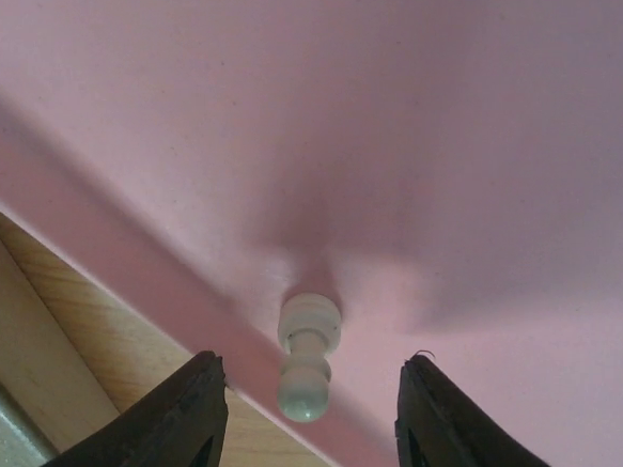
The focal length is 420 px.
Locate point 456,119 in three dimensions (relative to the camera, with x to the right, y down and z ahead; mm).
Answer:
(28, -22, 81)

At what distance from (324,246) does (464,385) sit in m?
0.058

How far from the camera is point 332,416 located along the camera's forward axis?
0.378 feet

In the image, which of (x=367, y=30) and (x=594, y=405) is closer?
(x=367, y=30)

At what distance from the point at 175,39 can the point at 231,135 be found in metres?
0.020

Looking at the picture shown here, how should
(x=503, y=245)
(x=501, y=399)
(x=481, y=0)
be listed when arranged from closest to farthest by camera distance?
(x=481, y=0), (x=503, y=245), (x=501, y=399)

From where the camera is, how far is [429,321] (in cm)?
10.4

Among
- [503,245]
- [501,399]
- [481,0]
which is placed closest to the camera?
[481,0]

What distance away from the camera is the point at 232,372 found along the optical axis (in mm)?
99

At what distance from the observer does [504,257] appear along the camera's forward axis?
0.095m

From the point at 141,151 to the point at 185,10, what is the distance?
2.9cm

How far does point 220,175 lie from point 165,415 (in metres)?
0.047

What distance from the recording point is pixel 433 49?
7.5 centimetres

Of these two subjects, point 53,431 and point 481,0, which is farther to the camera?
point 53,431

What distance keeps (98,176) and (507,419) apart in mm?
125

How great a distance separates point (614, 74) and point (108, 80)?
0.313ft

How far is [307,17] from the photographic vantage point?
0.241 feet

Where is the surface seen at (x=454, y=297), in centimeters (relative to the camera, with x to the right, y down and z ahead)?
(3.4, 1.5, 10.1)

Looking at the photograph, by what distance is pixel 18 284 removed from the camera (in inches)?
4.00

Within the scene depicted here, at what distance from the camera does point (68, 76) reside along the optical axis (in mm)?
79

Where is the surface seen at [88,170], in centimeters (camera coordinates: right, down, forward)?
(-4.7, -1.3, 8.7)

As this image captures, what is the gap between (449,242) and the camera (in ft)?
0.307
